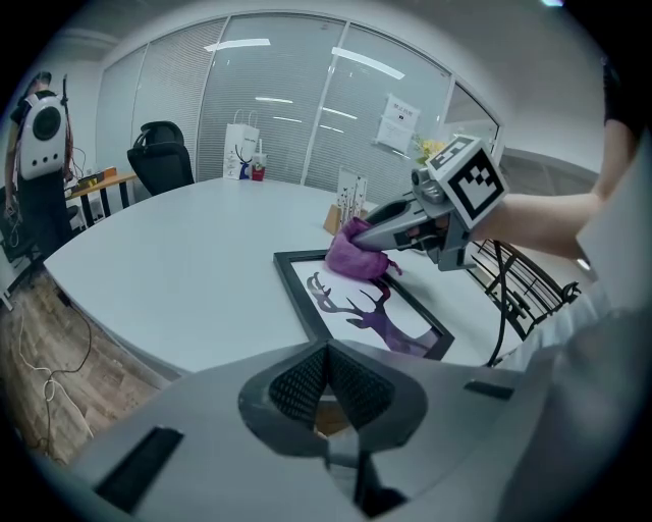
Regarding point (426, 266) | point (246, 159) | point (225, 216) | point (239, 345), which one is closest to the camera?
point (239, 345)

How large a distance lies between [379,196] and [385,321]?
4.869 feet

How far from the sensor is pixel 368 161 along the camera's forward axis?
119.7 centimetres

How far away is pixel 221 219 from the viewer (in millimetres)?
266

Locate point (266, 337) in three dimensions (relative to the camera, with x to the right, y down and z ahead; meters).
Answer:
(-0.048, 0.061, 0.114)

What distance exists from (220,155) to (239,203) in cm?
128.2

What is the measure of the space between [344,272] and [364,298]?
45 millimetres

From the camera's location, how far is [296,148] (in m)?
1.104

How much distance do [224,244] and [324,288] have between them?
0.163 m

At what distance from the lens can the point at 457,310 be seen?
0.206 metres

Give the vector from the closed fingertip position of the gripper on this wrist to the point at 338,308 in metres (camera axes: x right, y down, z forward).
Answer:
(0.005, -0.007, 0.044)

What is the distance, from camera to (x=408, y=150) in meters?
1.142

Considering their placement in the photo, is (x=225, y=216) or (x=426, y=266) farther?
(x=426, y=266)

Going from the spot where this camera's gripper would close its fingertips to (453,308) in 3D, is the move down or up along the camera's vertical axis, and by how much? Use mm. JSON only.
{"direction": "down", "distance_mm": 23}

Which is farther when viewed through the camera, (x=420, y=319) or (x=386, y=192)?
(x=386, y=192)

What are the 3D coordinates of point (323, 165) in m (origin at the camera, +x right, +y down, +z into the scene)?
(-0.020, -0.841, 1.198)

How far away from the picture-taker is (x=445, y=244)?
0.147 metres

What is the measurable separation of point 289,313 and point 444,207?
18.6cm

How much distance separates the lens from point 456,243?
0.142 metres

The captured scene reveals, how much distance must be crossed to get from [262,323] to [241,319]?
0.019 m

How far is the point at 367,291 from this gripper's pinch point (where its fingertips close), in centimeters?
9.2

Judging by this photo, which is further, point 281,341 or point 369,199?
point 369,199

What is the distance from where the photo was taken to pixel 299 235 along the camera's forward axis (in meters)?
0.288

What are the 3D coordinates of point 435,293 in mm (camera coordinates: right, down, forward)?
(192, 53, 233)

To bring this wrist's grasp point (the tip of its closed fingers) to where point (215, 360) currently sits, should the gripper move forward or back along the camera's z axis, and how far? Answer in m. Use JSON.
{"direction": "back", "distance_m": 0.024}

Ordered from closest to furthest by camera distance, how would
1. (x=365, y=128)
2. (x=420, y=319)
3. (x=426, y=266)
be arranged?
(x=420, y=319) < (x=426, y=266) < (x=365, y=128)

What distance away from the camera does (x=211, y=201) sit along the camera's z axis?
34.2 centimetres
